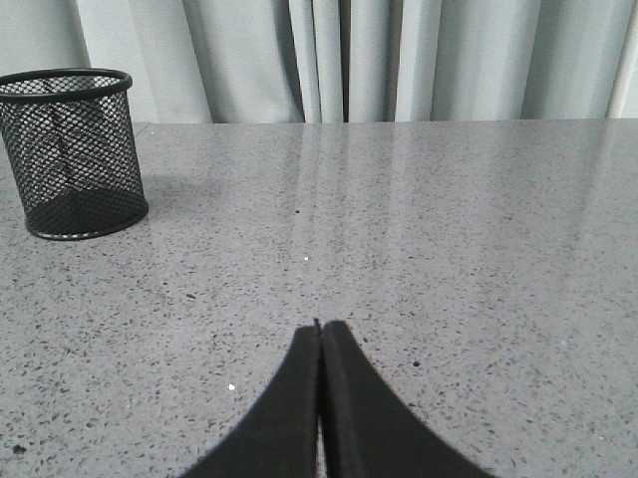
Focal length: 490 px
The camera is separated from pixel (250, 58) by 23.3 in.
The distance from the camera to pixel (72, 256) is 12.1 in.
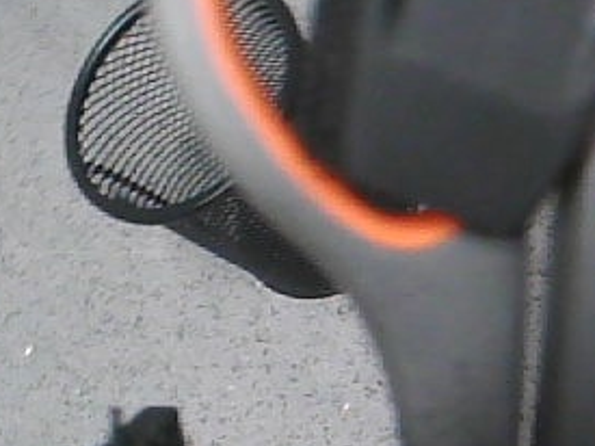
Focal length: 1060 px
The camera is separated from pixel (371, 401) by 15.1 in.
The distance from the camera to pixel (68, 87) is 20.7 in.
